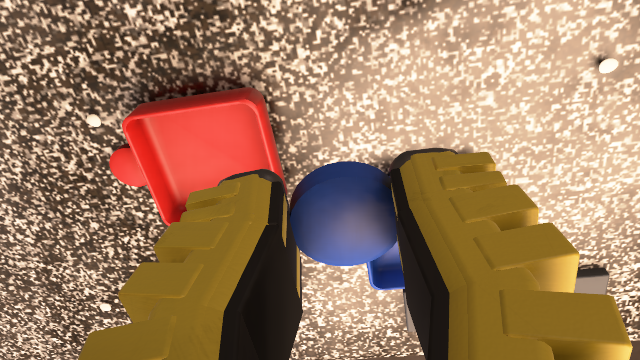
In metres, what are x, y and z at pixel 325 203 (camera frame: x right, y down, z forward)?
(0.001, 0.006, 0.116)

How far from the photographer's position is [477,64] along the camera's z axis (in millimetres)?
276

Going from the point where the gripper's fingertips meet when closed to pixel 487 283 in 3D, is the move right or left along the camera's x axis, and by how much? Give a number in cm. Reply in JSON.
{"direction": "right", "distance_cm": 2.1}

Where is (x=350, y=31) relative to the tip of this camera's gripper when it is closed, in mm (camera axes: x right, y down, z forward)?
(12, -103, 152)

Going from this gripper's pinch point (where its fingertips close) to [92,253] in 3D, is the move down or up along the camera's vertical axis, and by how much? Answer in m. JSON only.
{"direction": "down", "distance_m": 0.048}

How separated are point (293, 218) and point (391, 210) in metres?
0.026

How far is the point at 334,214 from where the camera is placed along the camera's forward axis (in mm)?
118

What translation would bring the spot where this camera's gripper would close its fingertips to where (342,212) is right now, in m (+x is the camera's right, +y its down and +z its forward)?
(0.000, -0.005, 0.000)

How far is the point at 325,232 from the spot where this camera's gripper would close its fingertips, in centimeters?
0.6

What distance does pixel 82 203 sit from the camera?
1.144ft

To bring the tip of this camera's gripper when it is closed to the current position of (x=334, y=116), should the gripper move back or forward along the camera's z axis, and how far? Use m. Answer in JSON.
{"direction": "forward", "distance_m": 0.182}

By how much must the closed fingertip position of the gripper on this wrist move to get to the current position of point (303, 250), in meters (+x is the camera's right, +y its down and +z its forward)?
(-0.011, 0.006, 0.010)

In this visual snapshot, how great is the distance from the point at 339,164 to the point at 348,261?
0.029 m

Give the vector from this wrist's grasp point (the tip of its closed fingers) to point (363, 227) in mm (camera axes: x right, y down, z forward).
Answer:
(6, -1, 4)

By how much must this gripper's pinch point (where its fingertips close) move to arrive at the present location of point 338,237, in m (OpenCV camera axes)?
(-0.001, 0.002, 0.005)

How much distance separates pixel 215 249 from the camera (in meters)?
0.093

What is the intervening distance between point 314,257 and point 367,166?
31mm

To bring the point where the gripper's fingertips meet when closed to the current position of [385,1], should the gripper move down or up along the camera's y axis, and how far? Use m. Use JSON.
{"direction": "up", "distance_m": 0.118}

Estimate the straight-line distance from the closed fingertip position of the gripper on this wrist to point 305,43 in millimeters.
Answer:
186

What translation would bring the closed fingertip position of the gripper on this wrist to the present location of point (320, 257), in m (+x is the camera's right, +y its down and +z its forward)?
(-0.006, 0.008, 0.009)
